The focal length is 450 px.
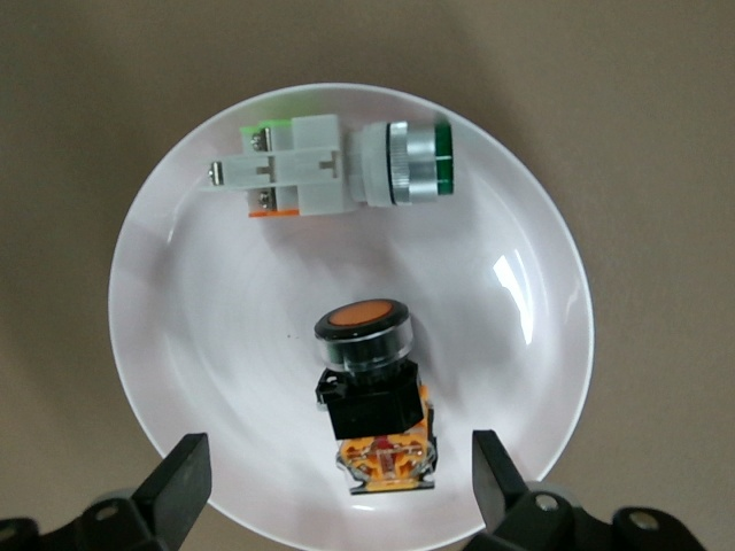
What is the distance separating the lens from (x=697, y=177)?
0.15 m

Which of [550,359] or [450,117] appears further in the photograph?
[550,359]

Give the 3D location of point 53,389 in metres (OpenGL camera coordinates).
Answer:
(-0.153, -0.054, -0.213)

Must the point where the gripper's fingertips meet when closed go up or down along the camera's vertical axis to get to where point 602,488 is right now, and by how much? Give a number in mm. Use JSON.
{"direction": "down", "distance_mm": 26}

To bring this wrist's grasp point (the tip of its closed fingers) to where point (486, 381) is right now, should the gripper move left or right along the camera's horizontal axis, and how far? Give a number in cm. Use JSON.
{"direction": "right", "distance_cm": 5.7}

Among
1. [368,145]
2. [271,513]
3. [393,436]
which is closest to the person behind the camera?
[368,145]

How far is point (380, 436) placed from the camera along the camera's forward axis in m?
0.16

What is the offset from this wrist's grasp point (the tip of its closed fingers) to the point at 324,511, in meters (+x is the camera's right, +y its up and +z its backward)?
(-0.009, -0.043, -0.030)

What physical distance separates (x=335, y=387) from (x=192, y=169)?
0.10m

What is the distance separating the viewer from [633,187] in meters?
0.16

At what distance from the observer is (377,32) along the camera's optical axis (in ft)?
0.52

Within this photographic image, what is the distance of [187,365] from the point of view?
0.642 feet

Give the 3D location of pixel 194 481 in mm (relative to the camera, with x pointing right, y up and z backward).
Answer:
(-54, -63, -136)

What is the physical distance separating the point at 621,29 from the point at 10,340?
0.29 meters

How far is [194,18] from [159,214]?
0.08 m

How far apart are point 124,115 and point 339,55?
0.303 ft

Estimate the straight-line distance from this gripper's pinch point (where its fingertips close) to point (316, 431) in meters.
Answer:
0.03

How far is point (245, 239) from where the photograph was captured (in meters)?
0.18

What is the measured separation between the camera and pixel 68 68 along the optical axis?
0.592 ft

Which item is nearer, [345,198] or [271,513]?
[345,198]

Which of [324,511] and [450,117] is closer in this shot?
[450,117]

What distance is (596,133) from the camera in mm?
155

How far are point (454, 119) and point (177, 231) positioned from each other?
4.59 inches

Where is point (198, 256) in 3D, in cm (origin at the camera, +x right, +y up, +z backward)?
(-7.2, 0.9, -18.5)

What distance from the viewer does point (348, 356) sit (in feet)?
0.50

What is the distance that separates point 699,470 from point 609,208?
0.359 feet

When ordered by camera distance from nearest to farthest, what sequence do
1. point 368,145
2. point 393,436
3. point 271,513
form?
point 368,145, point 393,436, point 271,513
